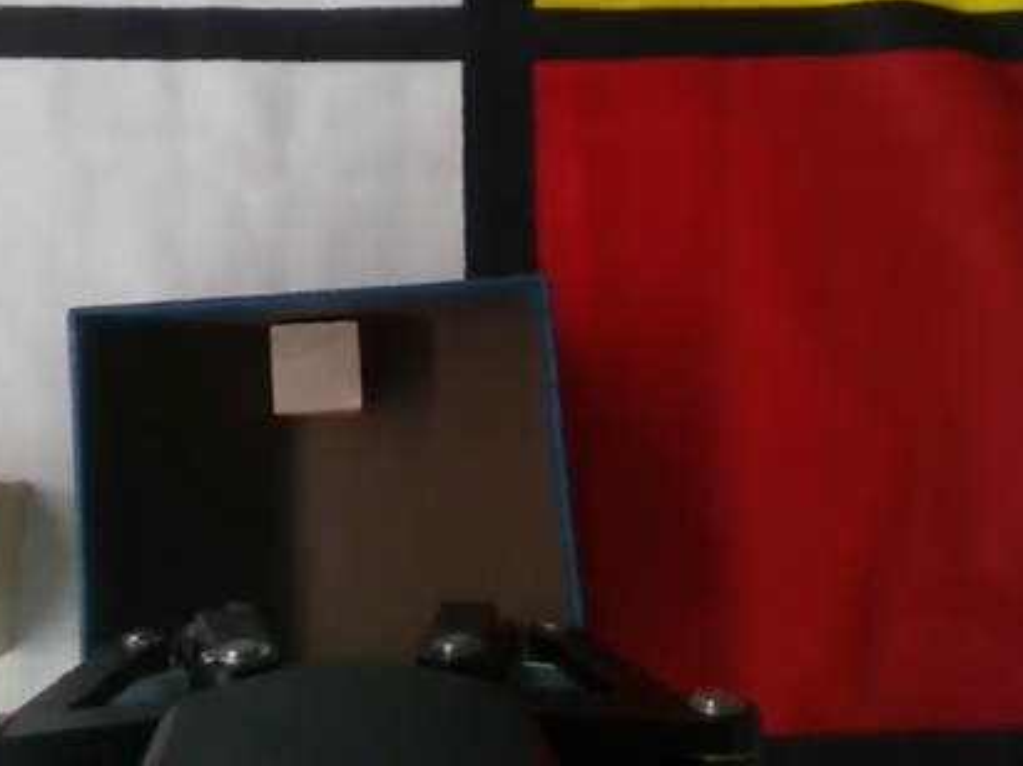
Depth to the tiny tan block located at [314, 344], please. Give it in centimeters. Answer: The depth is 37.3 cm.
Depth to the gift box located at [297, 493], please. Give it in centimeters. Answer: The depth is 39.4 cm.
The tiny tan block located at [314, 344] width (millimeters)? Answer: 29 mm wide.
